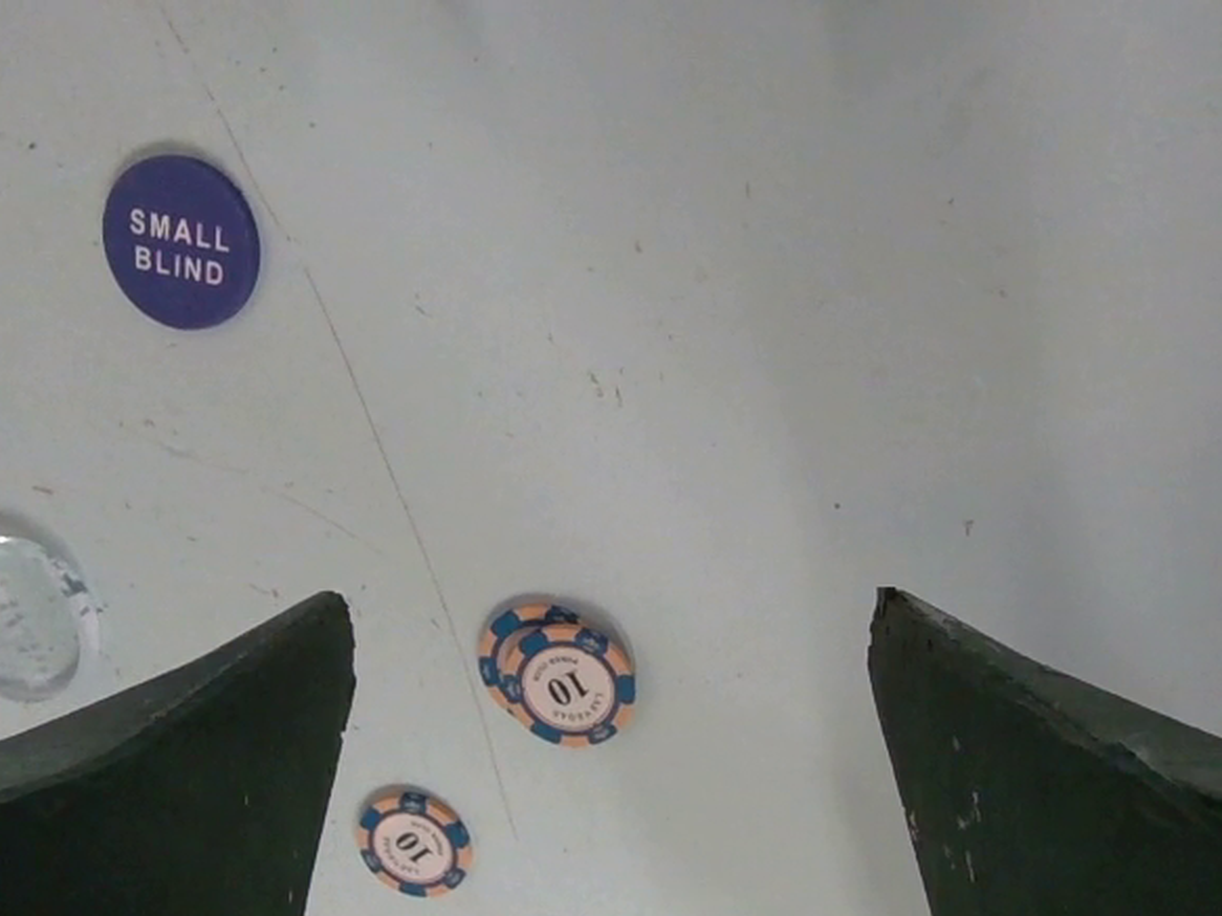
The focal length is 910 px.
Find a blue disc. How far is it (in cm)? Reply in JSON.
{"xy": [177, 229], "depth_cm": 25.1}
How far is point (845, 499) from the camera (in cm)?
24.1
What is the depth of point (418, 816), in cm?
29.8
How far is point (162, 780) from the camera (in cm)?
8.5
